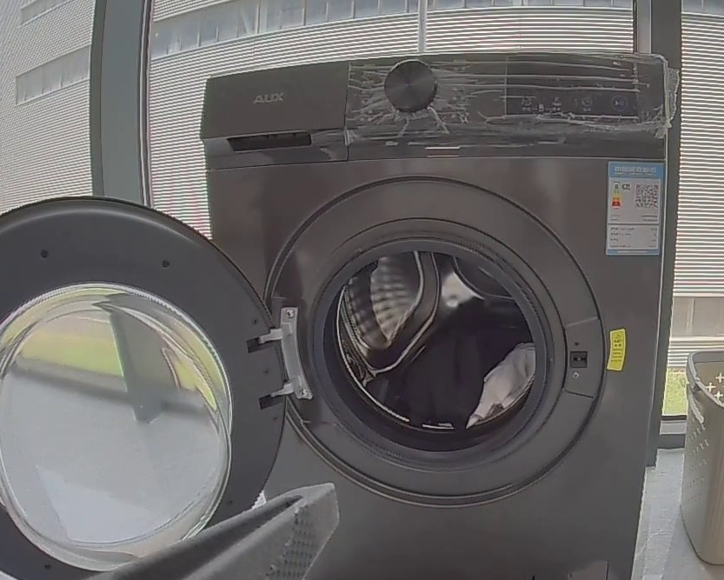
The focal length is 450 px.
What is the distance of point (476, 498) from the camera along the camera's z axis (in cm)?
61.5

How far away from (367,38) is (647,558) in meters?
1.32

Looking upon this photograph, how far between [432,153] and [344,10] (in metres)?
0.81

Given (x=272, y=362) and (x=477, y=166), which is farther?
(x=272, y=362)

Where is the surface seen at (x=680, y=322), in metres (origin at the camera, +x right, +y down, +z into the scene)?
(0.747, 0.090, 0.902)

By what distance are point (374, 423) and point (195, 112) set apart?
43.54 inches

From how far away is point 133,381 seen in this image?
1.739ft

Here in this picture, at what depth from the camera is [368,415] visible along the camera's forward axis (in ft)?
2.22

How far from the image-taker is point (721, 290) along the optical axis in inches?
33.24

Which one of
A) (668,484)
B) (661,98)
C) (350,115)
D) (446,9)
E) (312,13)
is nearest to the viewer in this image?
(661,98)

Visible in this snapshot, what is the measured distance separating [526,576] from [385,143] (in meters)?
0.68

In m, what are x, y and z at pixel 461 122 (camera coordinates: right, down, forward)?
(0.102, -0.187, 0.481)

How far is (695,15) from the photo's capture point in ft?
2.38

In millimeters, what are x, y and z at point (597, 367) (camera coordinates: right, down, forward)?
(284, 102, 506)

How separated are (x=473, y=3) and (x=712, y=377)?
101.5 cm

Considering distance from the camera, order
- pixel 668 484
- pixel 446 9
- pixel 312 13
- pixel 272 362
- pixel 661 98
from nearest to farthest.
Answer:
pixel 661 98 < pixel 272 362 < pixel 668 484 < pixel 446 9 < pixel 312 13

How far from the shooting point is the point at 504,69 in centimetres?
46.0

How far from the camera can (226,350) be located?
57.9 cm

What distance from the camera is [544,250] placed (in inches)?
19.52

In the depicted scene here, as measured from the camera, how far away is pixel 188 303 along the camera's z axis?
544mm

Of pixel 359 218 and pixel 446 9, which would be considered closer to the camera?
pixel 359 218

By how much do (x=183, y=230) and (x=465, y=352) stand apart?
1.340 feet
